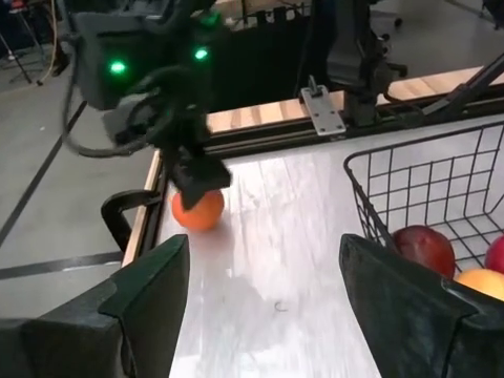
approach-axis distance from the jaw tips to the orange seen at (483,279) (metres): 0.165
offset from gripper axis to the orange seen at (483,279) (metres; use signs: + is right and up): (0.217, -0.124)
